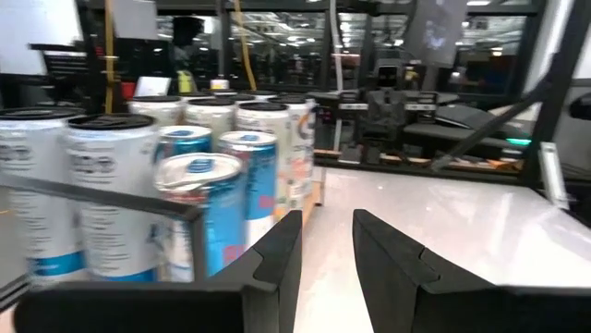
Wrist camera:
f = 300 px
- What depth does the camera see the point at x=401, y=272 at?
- 65 millimeters
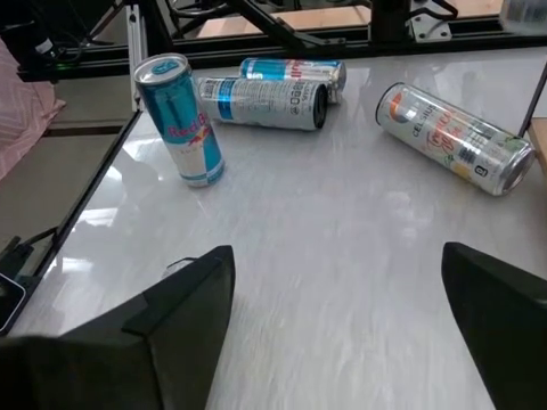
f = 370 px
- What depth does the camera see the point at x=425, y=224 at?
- 337 millimeters
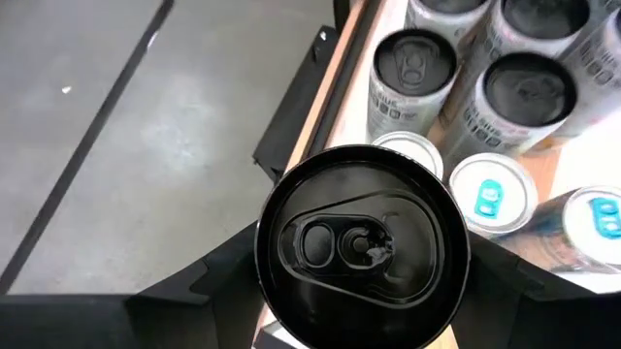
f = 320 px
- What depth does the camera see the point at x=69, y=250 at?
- 1272 millimeters
